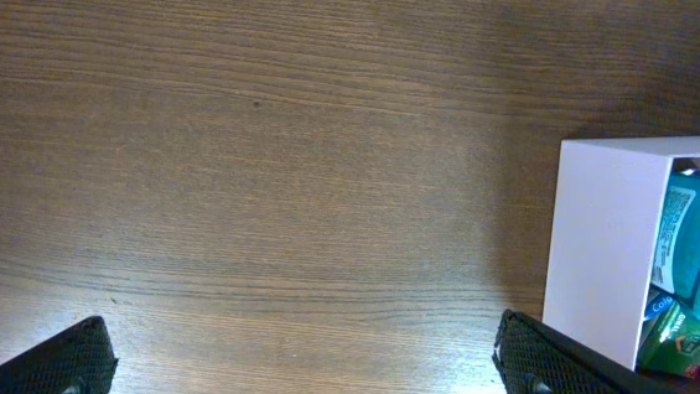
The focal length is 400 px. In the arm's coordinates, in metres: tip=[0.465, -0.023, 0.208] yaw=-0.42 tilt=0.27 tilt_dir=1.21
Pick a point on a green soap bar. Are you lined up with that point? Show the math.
Green soap bar: pixel (673, 346)
Spot straight below the gripper: (314, 185)
Error right in the image ~ 0.271 m
Error up in the image ~ -0.113 m
Image right, in the arm's axes = (cos(yaw), sin(yaw)) = (cos(-0.42), sin(-0.42)) = (0.913, -0.408)
Image up, in the arm's axes = (-sin(yaw), cos(yaw)) = (0.408, 0.913)
Move = error right * image right + error up * image up = 0.271 * (0.913, -0.408) + (-0.113) * (0.408, 0.913) = (0.201, -0.214) m
Goal = tip + move = (0.465, -0.023) + (0.201, -0.214) = (0.666, -0.237) m
Length of the move = sqrt(0.201**2 + (-0.214)**2) = 0.294 m
Lined up (within 0.02 m)? 0.294 >= 0.02, so no
